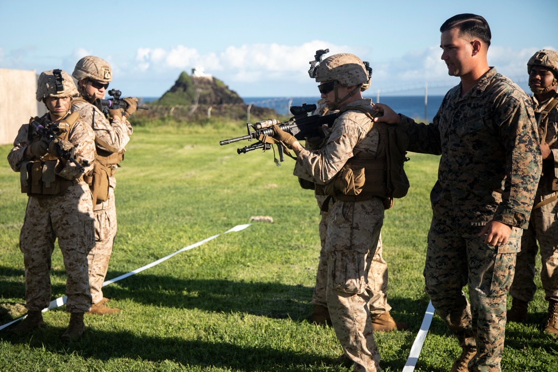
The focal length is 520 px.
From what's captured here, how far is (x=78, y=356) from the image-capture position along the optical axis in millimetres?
4453

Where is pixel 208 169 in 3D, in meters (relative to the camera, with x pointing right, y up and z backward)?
(-2.29, 0.55, -17.09)

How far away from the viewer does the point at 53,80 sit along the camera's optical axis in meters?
4.76

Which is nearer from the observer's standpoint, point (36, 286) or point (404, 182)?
point (404, 182)

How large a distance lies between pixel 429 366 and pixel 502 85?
2300 mm

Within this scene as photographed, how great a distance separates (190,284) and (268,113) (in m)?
34.3

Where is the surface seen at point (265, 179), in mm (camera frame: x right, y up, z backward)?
(-399, 195, -15266)

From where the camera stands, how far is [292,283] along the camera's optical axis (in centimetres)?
651

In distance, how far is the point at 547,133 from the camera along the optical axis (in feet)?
15.5

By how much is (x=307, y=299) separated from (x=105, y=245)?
90.8 inches

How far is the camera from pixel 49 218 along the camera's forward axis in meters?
4.82

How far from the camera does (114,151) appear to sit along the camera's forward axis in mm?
5352

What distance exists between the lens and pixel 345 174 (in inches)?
149

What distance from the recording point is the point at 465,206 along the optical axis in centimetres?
359

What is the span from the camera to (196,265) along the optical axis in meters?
7.17

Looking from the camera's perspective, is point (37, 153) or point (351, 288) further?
point (37, 153)

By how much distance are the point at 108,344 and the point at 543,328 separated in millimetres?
3998

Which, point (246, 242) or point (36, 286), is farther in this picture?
point (246, 242)

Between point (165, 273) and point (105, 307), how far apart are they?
133 cm

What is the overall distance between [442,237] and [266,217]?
6402mm

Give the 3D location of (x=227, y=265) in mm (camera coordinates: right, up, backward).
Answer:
(-713, -1094, -7230)

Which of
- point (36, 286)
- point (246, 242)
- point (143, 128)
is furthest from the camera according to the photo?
point (143, 128)

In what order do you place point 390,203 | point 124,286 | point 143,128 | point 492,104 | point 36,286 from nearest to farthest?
point 492,104 < point 390,203 < point 36,286 < point 124,286 < point 143,128
